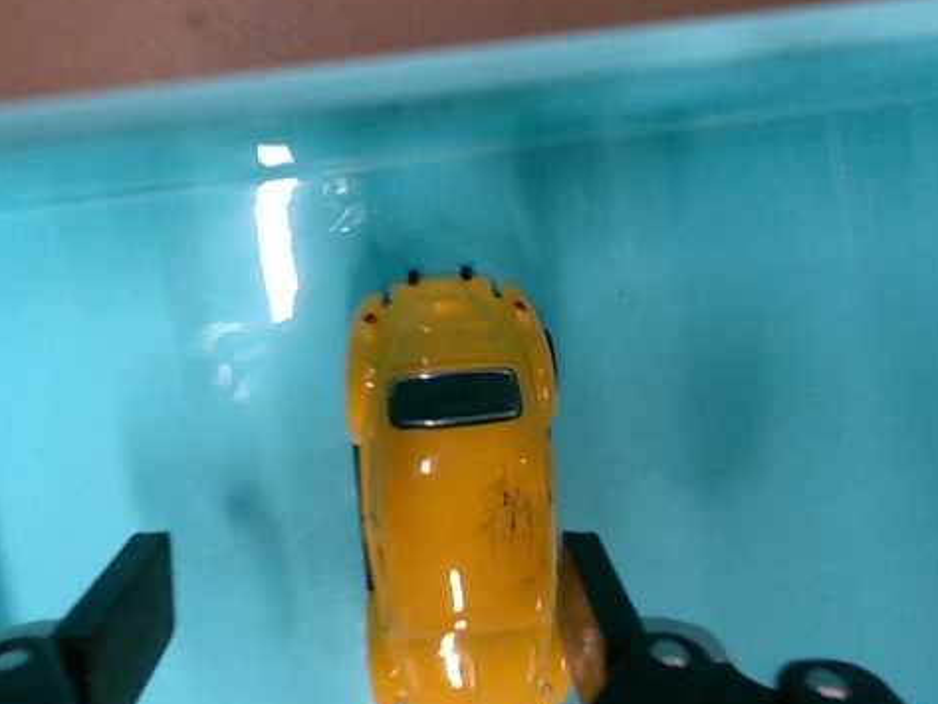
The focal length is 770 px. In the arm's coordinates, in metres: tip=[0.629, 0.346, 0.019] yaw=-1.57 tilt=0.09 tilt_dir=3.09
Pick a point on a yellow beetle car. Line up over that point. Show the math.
Yellow beetle car: at (459, 518)
Going straight down, the gripper lands at: (366, 556)
Error right in the image ≈ 0.018 m
Error up in the image ≈ 0.021 m
Image right, in the arm's axes = (cos(yaw), sin(yaw)) = (cos(-1.57), sin(-1.57)) = (0.001, -1.000)
Image up, in the arm's axes = (-sin(yaw), cos(yaw)) = (1.000, 0.001)
Move = error right × image right + error up × image up = 0.018 × (0.001, -1.000) + 0.021 × (1.000, 0.001) = (0.021, -0.018) m
New position = tip + move = (0.629, 0.346) + (0.021, -0.018) = (0.650, 0.328) m
Distance to move = √(0.021² + (-0.018)²) = 0.028 m
Lined up already (within 0.02 m)? 0.028 ≥ 0.02, so no
